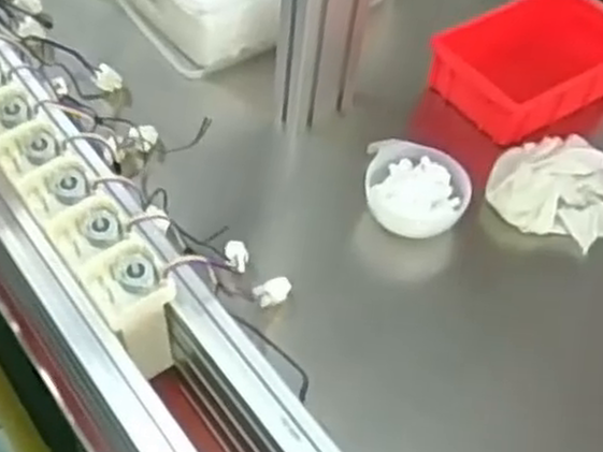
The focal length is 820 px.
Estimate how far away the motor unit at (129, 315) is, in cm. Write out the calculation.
Opposite edges: (96, 254), (172, 365)
Real span ≈ 10.1 cm
Span in pixels = √((172 − 96)² + (365 − 254)²) = 135 px
Distance = focal length × real span / span in pixels = 820 × 10.1 / 135 = 61.3 cm
